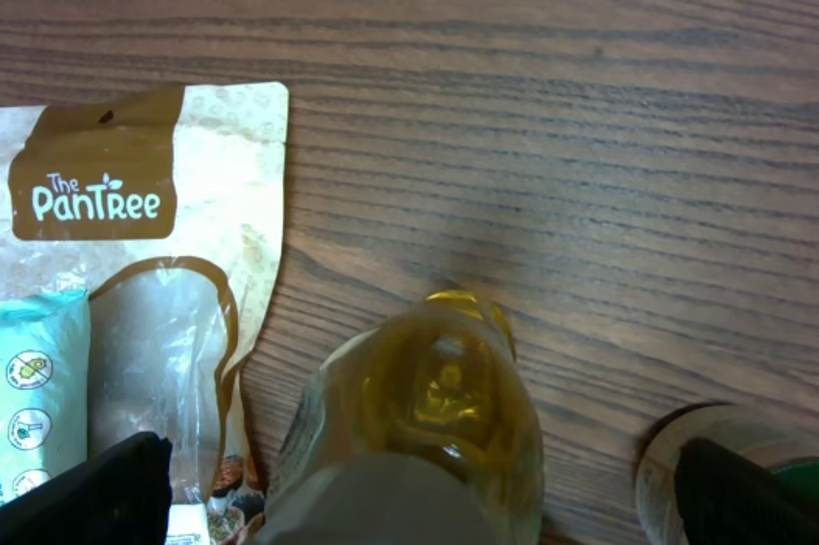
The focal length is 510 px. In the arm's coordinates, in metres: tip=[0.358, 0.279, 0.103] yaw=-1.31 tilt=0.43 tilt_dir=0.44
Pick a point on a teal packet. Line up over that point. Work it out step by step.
Teal packet: pixel (16, 342)
Where the gripper would land: (457, 362)
Error right in the image: about -0.145 m
Error up in the image: about 0.012 m
Image right, in the arm's axes = (cos(yaw), sin(yaw)) = (cos(-1.31), sin(-1.31)) = (0.258, -0.966)
Image up, in the arm's axes = (-sin(yaw), cos(yaw)) = (0.966, 0.258)
Move = error right * image right + error up * image up = -0.145 * (0.258, -0.966) + 0.012 * (0.966, 0.258) = (-0.026, 0.143) m
Goal = tip + move = (0.358, 0.279) + (-0.026, 0.143) = (0.332, 0.422) m
Distance to move = sqrt((-0.026)^2 + 0.143^2) = 0.145 m
Lined up to begin with (within 0.02 m)? 0.145 >= 0.02, so no
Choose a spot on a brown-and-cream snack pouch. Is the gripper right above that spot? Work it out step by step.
Brown-and-cream snack pouch: pixel (114, 199)
Where the gripper would land: (457, 362)
Error right in the image: about -0.138 m
Error up in the image: about 0.065 m
Image right, in the arm's axes = (cos(yaw), sin(yaw)) = (cos(-1.31), sin(-1.31)) = (0.258, -0.966)
Image up, in the arm's axes = (-sin(yaw), cos(yaw)) = (0.966, 0.258)
Move = error right * image right + error up * image up = -0.138 * (0.258, -0.966) + 0.065 * (0.966, 0.258) = (0.027, 0.150) m
Goal = tip + move = (0.358, 0.279) + (0.027, 0.150) = (0.385, 0.429) m
Distance to move = sqrt(0.027^2 + 0.150^2) = 0.152 m
Lined up (within 0.02 m)? 0.152 >= 0.02, so no
